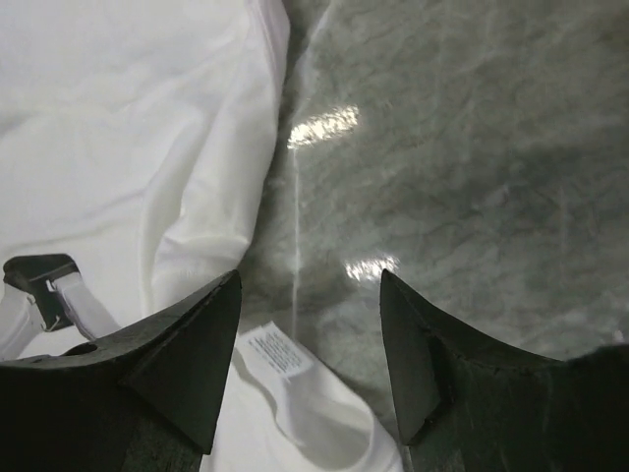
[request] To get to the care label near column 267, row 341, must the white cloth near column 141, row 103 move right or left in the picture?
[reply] Right
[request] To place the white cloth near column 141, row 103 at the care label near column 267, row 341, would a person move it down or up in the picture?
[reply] Down
